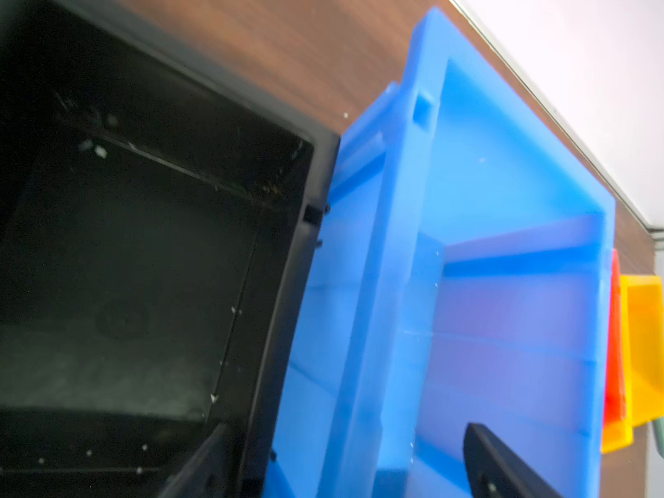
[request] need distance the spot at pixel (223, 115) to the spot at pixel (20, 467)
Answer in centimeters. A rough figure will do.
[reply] 16
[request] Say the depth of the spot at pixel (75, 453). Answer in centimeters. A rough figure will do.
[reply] 12
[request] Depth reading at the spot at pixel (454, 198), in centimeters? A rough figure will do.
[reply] 18
